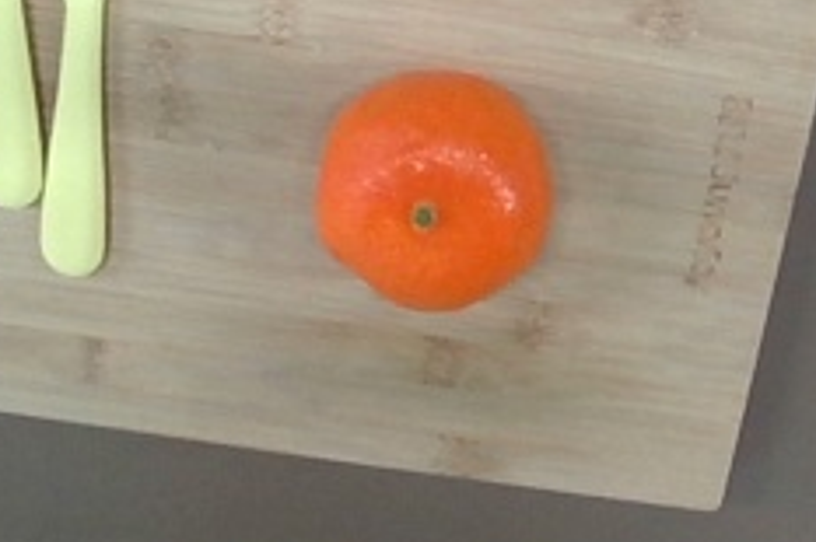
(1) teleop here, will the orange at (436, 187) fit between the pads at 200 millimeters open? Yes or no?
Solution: yes
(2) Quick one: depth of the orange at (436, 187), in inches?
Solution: 15.8 inches
